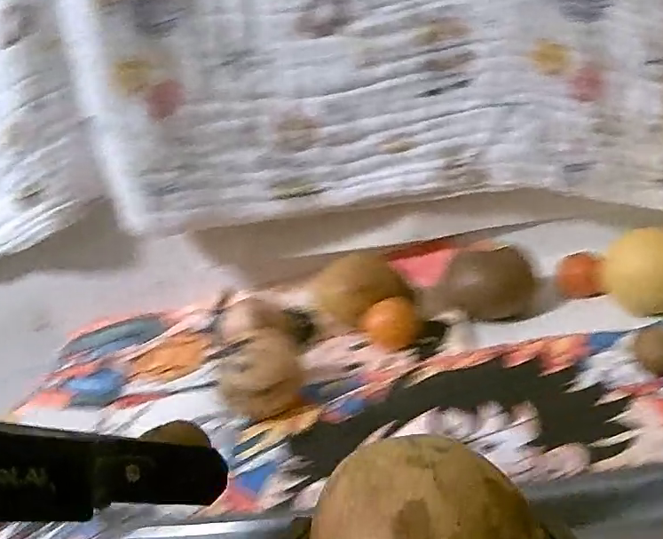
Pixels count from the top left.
sensor-to-spot at (123, 392) distance: 485 millimeters
point-to-point distance the spot at (108, 447)–the spot at (305, 166): 380 millimeters
real distance the spot at (643, 445) to the spot at (406, 194): 278 millimeters
the spot at (628, 26) ↔ the spot at (252, 352) distance: 338 millimeters
the spot at (108, 447) depth: 144 millimeters
nearest pick (the spot at (305, 166), the spot at (252, 352)): The spot at (252, 352)
camera range to the spot at (628, 26): 416 millimeters
camera proximity the spot at (406, 194) vs the spot at (643, 445): The spot at (643, 445)
